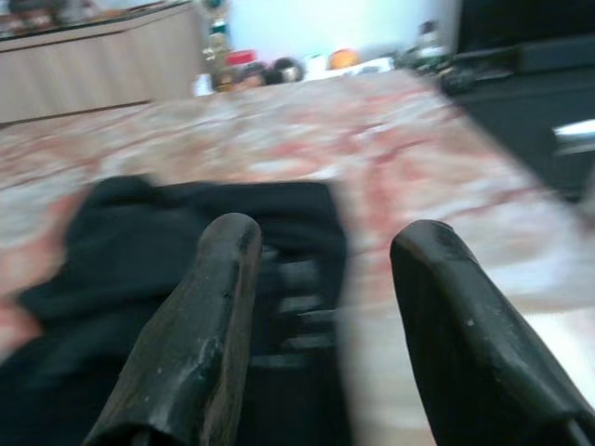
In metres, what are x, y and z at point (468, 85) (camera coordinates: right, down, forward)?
(0.473, -0.390, 1.010)

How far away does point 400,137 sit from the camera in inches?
14.96

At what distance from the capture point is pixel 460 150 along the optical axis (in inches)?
13.24

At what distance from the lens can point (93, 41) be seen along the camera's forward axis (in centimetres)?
80.0

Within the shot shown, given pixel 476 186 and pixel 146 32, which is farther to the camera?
pixel 146 32

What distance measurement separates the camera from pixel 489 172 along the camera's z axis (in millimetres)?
295

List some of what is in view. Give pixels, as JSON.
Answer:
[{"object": "black garment", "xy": [139, 241]}]

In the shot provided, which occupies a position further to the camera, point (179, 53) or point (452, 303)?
point (179, 53)

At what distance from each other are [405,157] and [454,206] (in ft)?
0.308

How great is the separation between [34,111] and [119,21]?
0.319 meters

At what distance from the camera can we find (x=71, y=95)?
0.864 m

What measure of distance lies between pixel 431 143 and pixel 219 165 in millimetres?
212

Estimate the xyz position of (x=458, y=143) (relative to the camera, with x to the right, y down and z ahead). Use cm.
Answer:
(15.5, -7.9, 35.1)

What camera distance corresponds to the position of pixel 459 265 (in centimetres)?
6.9

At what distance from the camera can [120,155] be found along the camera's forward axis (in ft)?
1.489

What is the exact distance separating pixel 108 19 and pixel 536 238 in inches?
37.38

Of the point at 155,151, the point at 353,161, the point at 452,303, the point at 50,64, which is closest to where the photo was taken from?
the point at 452,303

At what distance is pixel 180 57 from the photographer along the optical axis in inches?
40.17
